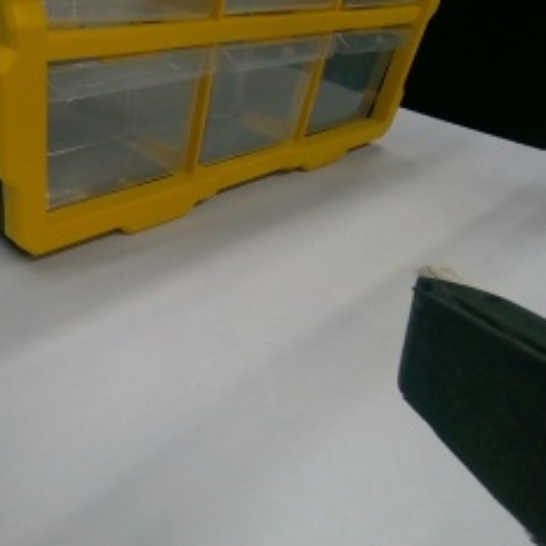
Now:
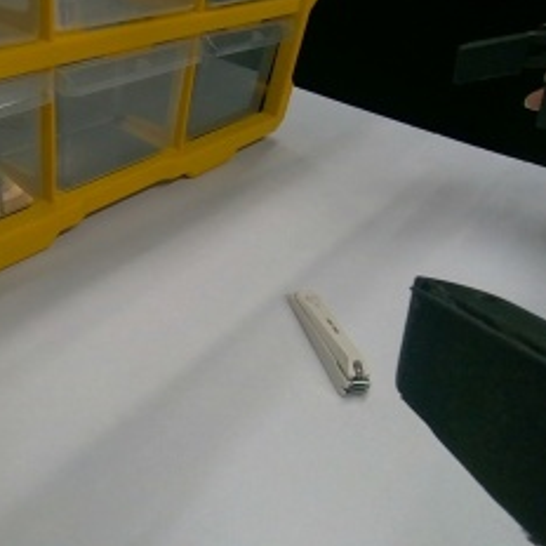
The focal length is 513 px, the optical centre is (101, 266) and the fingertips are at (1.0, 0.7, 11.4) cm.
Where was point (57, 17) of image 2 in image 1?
[225, 0]
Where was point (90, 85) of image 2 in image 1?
[247, 63]
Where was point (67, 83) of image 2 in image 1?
[227, 59]
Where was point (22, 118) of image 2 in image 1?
[172, 97]
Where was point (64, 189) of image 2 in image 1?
[204, 163]
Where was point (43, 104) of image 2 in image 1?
[203, 76]
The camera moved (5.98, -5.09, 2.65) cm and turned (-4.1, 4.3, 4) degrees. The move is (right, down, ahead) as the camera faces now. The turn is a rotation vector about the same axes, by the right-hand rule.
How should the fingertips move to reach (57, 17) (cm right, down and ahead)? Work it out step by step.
Same point in image 1: (225, 0)
Lens distortion: small
Without the rotation = (225, 0) rotated by (4.1, -4.3, -4) degrees = (169, -51)
Parallax in x = 169 − 57 = 112 px
Pixels from centre = 169 − 101 = 68 px
Depth = (focal length × move right − pixels from centre × move ahead) / parallax = (513 × 5.98 − 68 × 2.65) / 112 = (3067.74 − 180.2) / 112 = 2887.54 / 112 = 25.8 cm
Right of the camera = (x − centre x) × depth / focal length = (57 − 101) × 25.8 / 513 = -2.2 cm
Down from the camera = (y − centre y) × depth / focal length = (17 − 266) × 25.8 / 513 = -12.5 cm
From the fingertips = (right, down, depth) − fingertips = (-2.2, -12.5, 25.8) − (1.0, 0.7, 11.4) = (-3.2, -13.2, 14.4) cm
Between the fingers? no
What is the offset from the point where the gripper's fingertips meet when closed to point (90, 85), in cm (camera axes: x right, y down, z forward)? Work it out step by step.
Same point in image 1: (247, 63)
Lens distortion: small
Without the rotation = (247, 63) rotated by (4.1, -4.3, -4) degrees = (194, 15)
Parallax in x = 194 − 90 = 104 px
Pixels from centre = 194 − 101 = 93 px
Depth = (focal length × move right − pixels from centre × move ahead) / parallax = (513 × 5.98 − 93 × 2.65) / 104 = (3067.74 − 246.45) / 104 = 2821.29 / 104 = 27.1 cm
Right of the camera = (x − centre x) × depth / focal length = (90 − 101) × 27.1 / 513 = -0.6 cm
Down from the camera = (y − centre y) × depth / focal length = (85 − 266) × 27.1 / 513 = -9.6 cm
From the fingertips = (right, down, depth) − fingertips = (-0.6, -9.6, 27.1) − (1.0, 0.7, 11.4) = (-1.6, -10.3, 15.7) cm
Between the fingers? no
